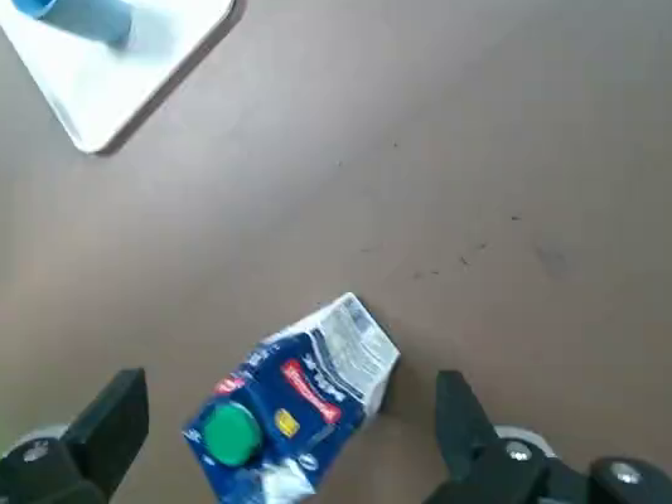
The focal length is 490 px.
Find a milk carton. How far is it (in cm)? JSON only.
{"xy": [290, 410], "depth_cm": 27.9}
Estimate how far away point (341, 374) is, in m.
0.336
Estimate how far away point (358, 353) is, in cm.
37.9
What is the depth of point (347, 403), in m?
0.310
